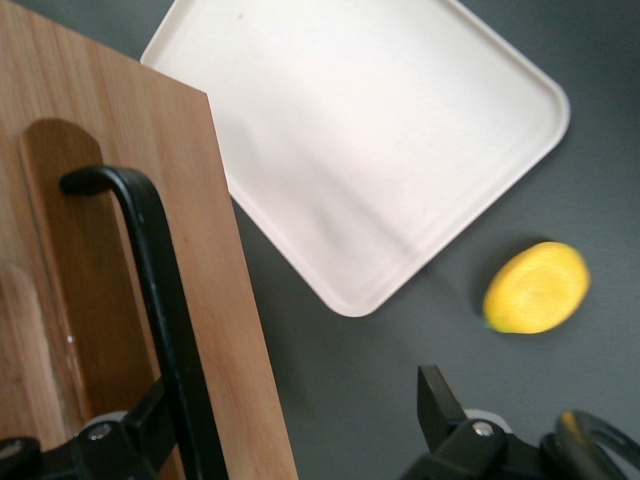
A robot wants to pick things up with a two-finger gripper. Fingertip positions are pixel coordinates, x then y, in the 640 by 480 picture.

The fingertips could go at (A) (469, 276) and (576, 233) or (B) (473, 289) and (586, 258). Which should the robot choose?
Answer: B

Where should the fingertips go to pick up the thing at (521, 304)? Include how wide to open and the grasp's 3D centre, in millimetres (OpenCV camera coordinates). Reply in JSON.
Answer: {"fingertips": [[496, 252], [565, 323]], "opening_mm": 79, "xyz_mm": [172, 39, 320]}

